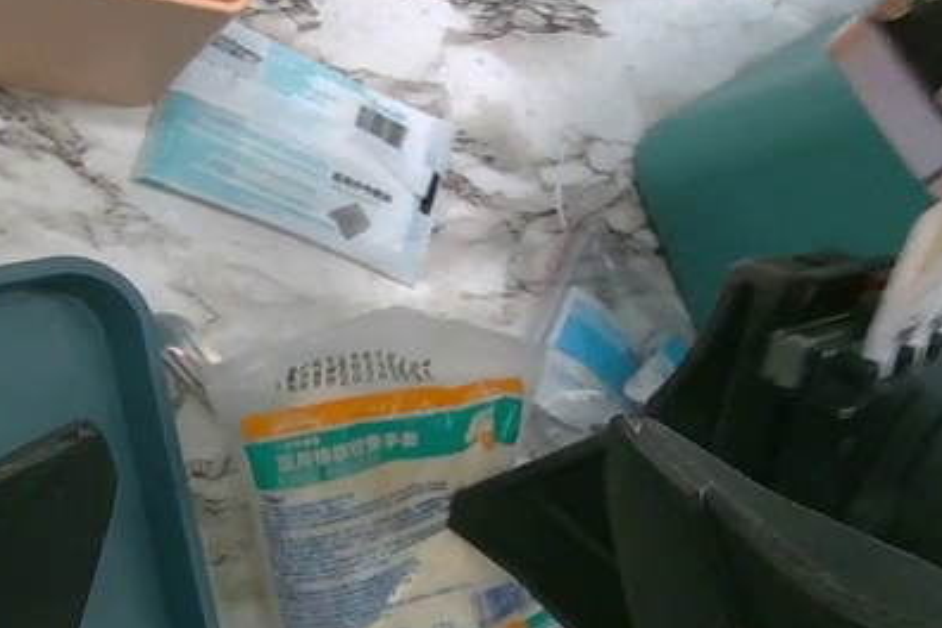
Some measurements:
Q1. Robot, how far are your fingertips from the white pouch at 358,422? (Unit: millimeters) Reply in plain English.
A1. Distance from the claw tips to the white pouch at 358,422 is estimated at 102 millimetres.

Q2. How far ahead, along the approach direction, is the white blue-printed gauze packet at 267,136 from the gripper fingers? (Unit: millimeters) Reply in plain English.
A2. Along the tool axis, the white blue-printed gauze packet at 267,136 sits beyond the tool tip by 153 millimetres.

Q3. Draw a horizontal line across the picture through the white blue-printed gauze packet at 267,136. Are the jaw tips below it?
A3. Yes.

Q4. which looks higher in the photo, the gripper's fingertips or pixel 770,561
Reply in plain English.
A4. The gripper's fingertips are higher in the photo.

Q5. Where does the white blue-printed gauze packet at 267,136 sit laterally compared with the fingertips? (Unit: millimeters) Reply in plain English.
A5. The side-to-side move that centers the gripper on the white blue-printed gauze packet at 267,136 is 34 millimetres left.

